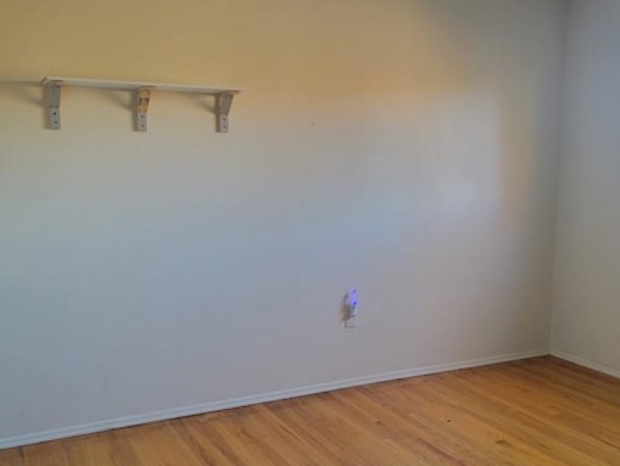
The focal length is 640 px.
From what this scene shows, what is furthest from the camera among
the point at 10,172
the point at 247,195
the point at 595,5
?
the point at 595,5

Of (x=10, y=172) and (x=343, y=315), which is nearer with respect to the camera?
(x=10, y=172)

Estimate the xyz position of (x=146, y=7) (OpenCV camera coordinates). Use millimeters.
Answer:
(-781, -1072, 3102)

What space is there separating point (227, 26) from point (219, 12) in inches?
3.1

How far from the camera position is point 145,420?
3243 mm

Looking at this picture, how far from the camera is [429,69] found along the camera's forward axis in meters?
3.86

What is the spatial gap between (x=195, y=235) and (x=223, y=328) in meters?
0.53

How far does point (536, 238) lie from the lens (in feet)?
14.3

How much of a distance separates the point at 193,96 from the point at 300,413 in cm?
174

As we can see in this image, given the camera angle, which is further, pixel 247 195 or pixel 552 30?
pixel 552 30

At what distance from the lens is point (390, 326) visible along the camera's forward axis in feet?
12.9

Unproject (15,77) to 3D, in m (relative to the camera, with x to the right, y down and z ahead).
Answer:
(-1.32, -0.69, 2.88)

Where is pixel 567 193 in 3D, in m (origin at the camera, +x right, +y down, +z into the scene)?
(1.72, -0.26, 4.32)

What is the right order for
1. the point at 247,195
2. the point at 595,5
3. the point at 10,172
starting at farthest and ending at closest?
the point at 595,5, the point at 247,195, the point at 10,172

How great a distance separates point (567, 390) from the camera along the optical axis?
3772 millimetres

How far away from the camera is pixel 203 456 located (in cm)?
288

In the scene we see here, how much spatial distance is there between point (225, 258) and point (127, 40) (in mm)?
1166

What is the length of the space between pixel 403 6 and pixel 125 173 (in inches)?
73.2

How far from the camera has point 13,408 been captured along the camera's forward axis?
2.97m

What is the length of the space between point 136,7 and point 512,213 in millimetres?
2617

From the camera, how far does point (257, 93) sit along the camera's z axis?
3398 millimetres

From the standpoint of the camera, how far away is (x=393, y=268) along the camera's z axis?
3.88m
